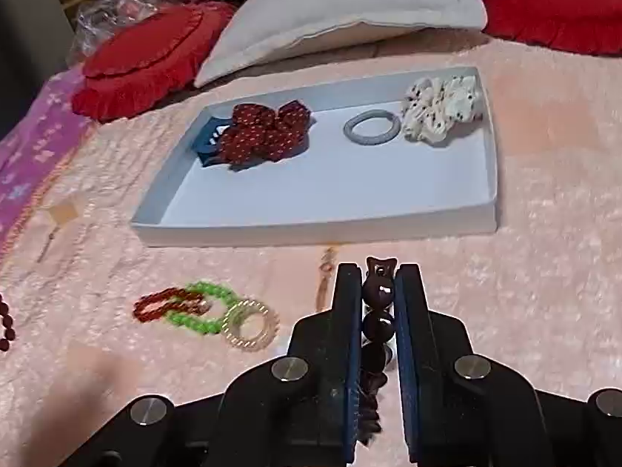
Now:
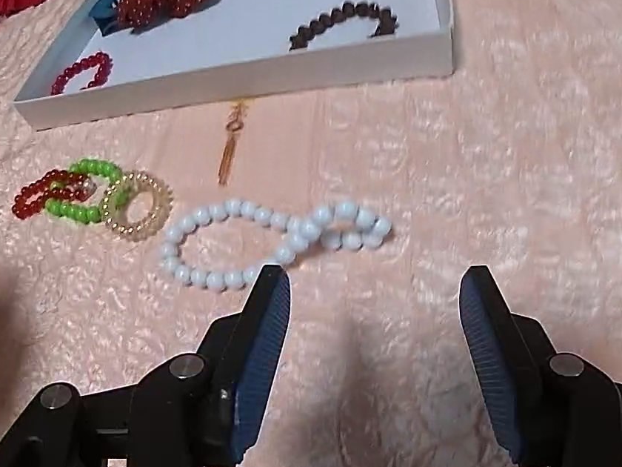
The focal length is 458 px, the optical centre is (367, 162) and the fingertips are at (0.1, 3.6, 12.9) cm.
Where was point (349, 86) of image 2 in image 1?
[417, 239]
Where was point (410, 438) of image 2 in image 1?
out of view
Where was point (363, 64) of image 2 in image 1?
[428, 223]
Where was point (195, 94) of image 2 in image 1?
[294, 238]
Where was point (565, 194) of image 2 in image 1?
[572, 328]
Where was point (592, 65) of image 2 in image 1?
[606, 219]
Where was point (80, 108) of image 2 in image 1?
[192, 236]
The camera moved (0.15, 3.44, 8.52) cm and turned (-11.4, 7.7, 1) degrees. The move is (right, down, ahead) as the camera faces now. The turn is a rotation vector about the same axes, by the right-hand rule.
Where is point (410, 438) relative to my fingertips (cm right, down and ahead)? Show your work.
Same point in image 1: out of view, so can't triangulate
Depth by eye ≈ 14.7 cm
Right of the camera ≈ 1.6 cm
Down from the camera ≈ 10.2 cm
Offset = (right, down, depth) − fingertips = (1.6, 10.2, 14.7) − (0.1, 3.6, 12.9) = (1.5, 6.6, 1.8) cm
If I closed now, would that point be between the fingertips? no
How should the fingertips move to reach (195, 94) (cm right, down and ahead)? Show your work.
Same point in image 1: (294, 238)
Lens distortion: too large to triangulate
Depth by eye ≈ 27.3 cm
Right of the camera ≈ -10.8 cm
Down from the camera ≈ -4.3 cm
Offset = (right, down, depth) − fingertips = (-10.8, -4.3, 27.3) − (0.1, 3.6, 12.9) = (-10.9, -7.9, 14.4) cm
If I closed now, would that point be between the fingertips? no
